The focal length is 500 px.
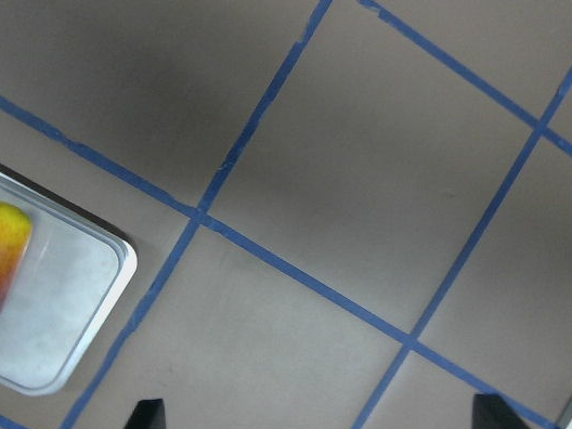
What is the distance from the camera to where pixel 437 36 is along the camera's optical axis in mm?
471

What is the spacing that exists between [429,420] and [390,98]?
316 millimetres

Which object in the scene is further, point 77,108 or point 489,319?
point 489,319

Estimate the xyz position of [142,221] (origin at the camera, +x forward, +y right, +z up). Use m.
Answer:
(0.437, -0.126, -0.006)

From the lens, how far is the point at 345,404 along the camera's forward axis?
0.48 metres

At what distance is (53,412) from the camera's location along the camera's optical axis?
433 mm

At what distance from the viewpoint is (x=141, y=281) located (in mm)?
440

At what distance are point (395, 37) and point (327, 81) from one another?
0.08m

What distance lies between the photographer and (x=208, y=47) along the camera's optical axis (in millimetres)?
438

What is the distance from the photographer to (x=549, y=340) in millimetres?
510

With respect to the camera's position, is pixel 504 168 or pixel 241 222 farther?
pixel 504 168

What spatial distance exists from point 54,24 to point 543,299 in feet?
1.70

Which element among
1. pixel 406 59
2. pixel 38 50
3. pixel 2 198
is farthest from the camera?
pixel 406 59

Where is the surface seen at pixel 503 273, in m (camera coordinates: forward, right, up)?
(0.497, 0.213, -0.058)

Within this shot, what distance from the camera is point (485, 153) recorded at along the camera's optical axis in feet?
1.60

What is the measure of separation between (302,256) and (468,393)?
22.0 cm

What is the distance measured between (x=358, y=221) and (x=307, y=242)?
52 millimetres

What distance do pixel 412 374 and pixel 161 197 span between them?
0.957 feet

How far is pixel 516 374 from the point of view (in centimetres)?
50.7

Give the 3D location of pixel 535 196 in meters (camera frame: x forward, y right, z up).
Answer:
(0.498, 0.245, 0.017)

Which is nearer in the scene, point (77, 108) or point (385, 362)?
point (77, 108)

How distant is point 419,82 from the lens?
0.47m

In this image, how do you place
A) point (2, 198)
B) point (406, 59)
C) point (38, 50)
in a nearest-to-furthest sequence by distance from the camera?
point (2, 198) < point (38, 50) < point (406, 59)
